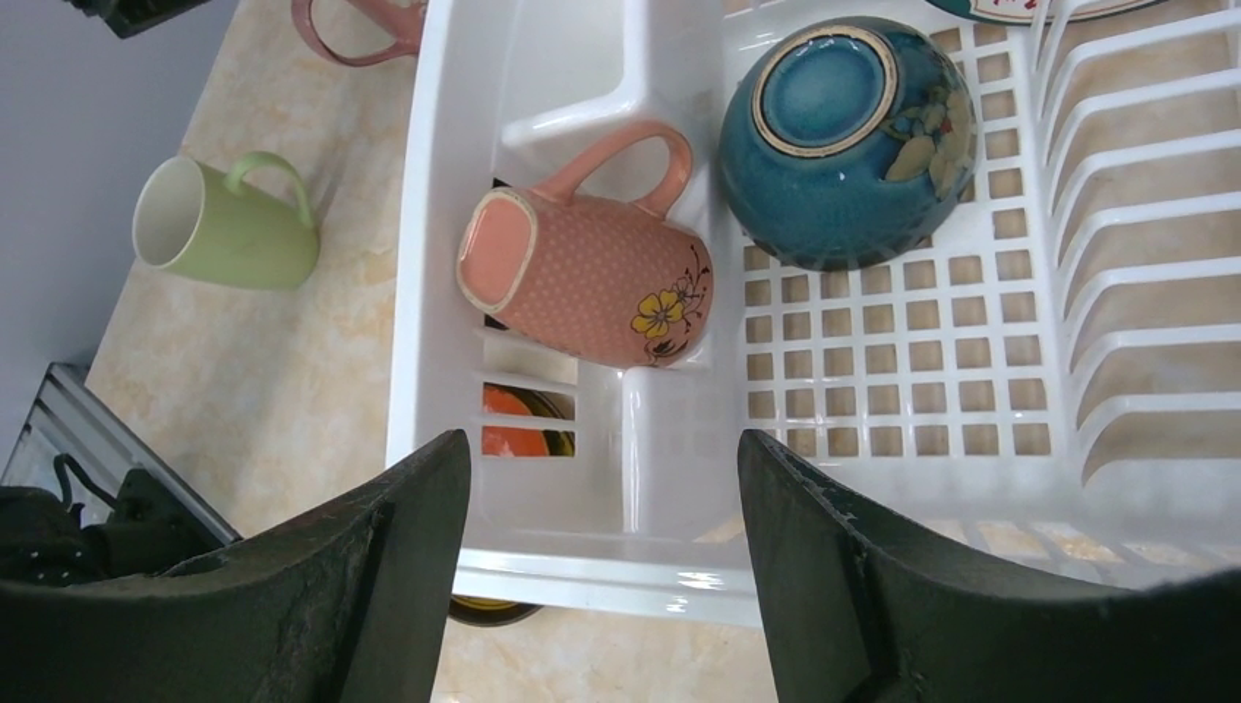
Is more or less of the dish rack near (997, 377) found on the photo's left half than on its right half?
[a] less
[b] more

a

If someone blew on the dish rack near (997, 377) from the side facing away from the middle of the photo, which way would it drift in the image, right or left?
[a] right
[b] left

b

